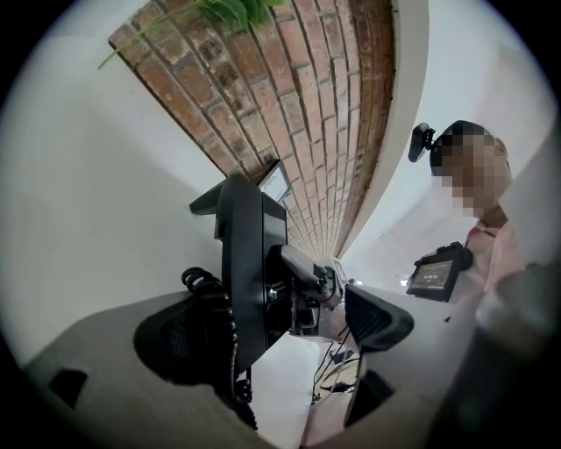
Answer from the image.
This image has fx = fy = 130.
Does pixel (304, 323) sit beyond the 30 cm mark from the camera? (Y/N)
N
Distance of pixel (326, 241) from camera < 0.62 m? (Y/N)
N
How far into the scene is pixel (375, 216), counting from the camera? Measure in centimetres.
Roughly 96.4 cm.
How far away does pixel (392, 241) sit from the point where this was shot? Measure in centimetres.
Roughly 280.4 cm from the viewpoint.
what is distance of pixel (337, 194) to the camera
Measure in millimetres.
That's 736 mm.
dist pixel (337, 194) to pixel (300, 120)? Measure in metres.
Best guess: 0.510 m.
